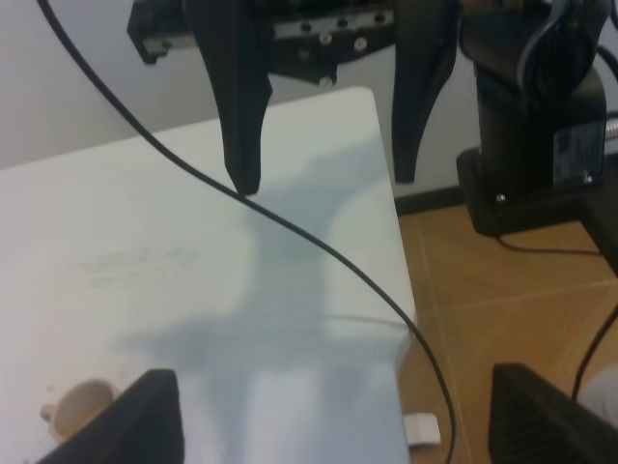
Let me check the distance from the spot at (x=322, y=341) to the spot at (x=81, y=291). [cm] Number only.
25.5

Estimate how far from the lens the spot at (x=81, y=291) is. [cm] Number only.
57.0

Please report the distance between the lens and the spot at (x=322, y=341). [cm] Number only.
46.3

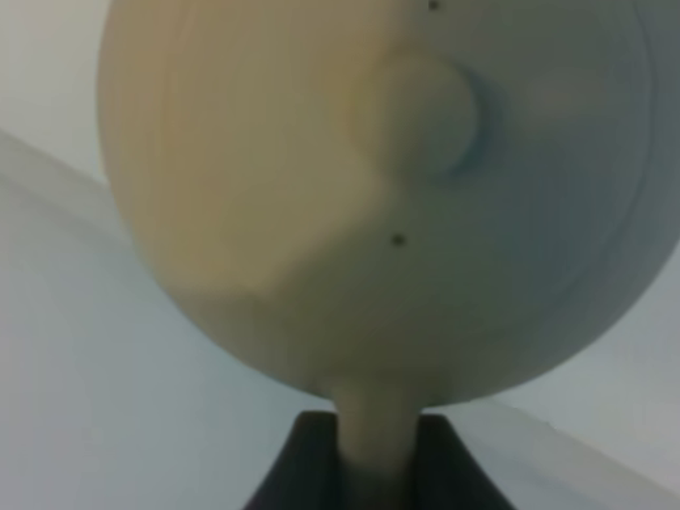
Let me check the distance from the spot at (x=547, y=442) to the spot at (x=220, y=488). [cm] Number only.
16.4

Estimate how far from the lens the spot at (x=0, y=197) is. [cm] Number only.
43.6

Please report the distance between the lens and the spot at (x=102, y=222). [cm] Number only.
43.3

